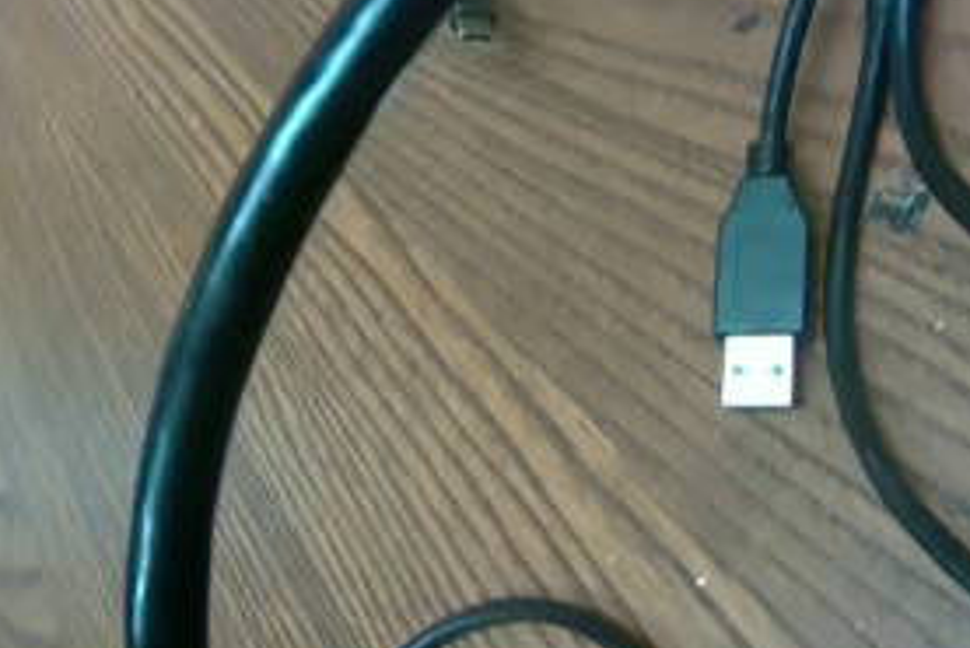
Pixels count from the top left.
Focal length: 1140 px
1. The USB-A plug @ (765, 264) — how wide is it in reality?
1.6 cm
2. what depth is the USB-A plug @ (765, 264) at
20.3 cm
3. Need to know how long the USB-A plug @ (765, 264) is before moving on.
4.3 cm
